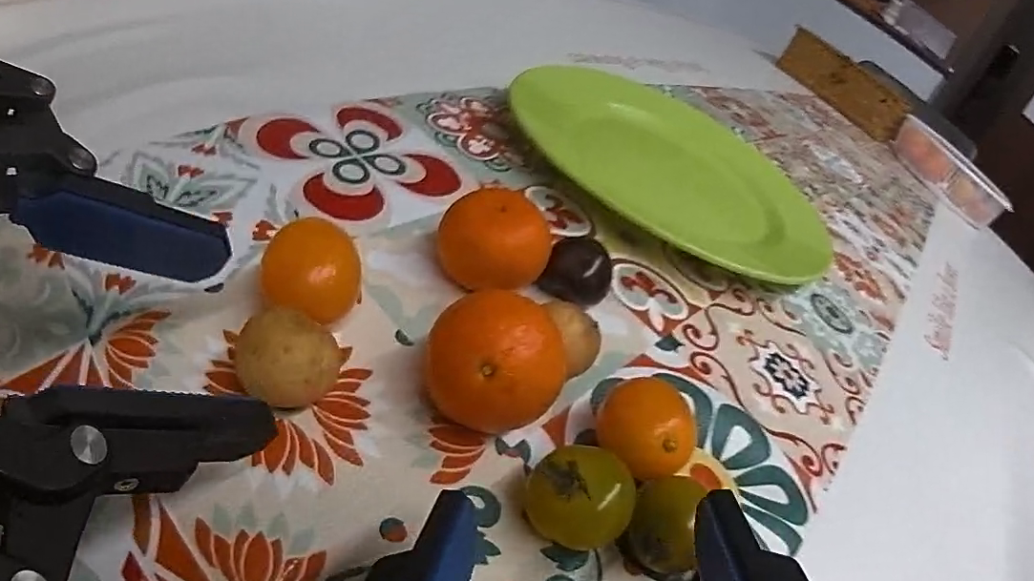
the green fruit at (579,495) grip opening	28 millimetres
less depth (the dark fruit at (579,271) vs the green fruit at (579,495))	the green fruit
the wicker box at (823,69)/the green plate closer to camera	the green plate
